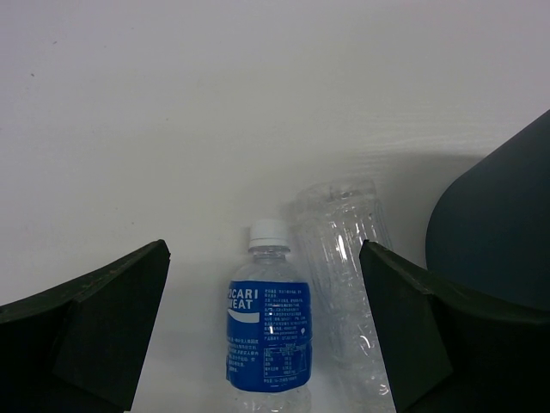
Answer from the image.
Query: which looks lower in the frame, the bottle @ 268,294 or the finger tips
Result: the bottle @ 268,294
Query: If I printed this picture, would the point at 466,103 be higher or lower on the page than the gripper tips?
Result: higher
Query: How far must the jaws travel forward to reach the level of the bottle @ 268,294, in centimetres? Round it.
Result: around 2 centimetres
